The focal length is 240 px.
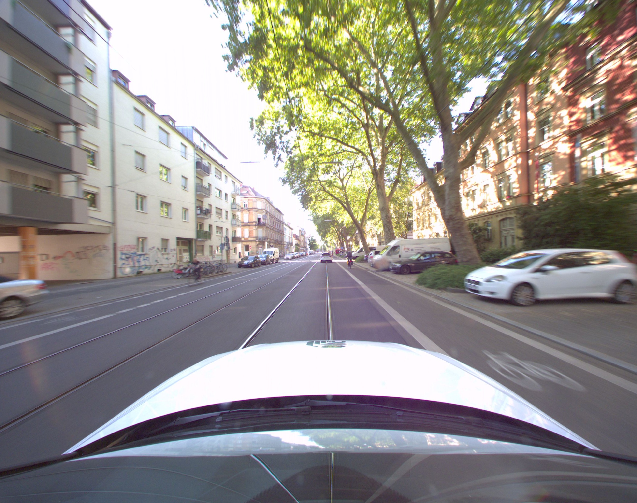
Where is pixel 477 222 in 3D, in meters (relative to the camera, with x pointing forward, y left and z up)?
(25.81, -16.75, 2.92)

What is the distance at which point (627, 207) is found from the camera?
13125 mm

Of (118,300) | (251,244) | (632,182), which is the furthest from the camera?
(251,244)

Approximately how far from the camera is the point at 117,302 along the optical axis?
8989 millimetres

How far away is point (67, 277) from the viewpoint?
16.7 meters

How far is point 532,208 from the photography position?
643 inches

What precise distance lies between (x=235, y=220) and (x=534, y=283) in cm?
3820

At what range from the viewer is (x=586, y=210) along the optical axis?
1194cm

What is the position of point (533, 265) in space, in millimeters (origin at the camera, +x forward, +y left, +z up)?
(6491, -5725, -408)

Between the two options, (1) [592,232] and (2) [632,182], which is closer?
(2) [632,182]

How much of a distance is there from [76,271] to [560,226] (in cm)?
3055

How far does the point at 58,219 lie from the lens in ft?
40.1

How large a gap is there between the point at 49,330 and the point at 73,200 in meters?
11.7

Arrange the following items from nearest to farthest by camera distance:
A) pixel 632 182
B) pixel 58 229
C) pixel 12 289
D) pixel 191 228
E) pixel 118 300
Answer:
pixel 12 289 → pixel 118 300 → pixel 632 182 → pixel 58 229 → pixel 191 228

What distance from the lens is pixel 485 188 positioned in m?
24.3

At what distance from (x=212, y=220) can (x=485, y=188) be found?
32.5 meters

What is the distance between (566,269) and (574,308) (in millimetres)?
1051

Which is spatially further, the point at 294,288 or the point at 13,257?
the point at 13,257

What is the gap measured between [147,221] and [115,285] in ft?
26.8

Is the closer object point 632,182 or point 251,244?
point 632,182

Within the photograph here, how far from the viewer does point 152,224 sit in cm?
2066

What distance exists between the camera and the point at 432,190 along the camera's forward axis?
35.6 feet

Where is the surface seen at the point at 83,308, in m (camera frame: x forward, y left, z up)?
(8.17, 8.21, -1.98)
